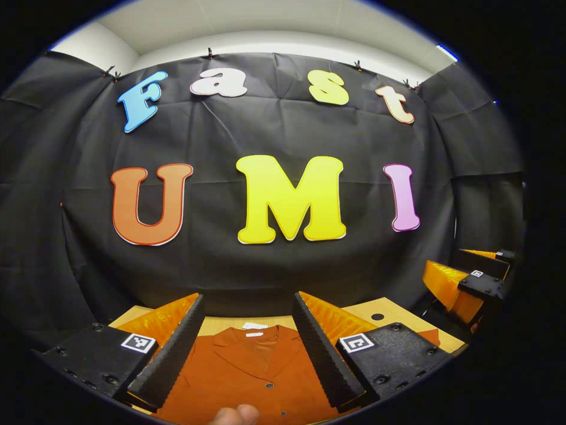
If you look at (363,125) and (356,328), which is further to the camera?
(363,125)

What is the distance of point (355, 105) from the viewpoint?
657 millimetres

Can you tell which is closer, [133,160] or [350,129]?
[133,160]

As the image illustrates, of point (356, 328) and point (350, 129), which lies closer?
point (356, 328)

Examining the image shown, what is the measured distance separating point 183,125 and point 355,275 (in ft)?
2.777

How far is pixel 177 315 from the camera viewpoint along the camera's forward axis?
9.1cm

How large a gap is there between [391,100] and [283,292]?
3.580 ft

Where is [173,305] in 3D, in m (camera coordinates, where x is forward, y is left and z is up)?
(0.102, 0.074, -0.075)

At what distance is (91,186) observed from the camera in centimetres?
42.2

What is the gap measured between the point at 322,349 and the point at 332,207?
1.740ft

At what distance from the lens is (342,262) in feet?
1.925

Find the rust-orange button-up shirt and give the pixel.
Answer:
(254, 380)

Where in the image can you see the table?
(382, 310)

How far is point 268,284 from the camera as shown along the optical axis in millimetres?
555

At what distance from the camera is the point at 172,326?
0.077 metres

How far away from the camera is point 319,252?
1.851 ft

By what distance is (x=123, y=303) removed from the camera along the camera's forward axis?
477mm

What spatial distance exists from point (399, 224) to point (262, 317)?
2.064 feet

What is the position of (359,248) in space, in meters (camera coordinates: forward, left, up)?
(0.594, -0.261, -0.131)
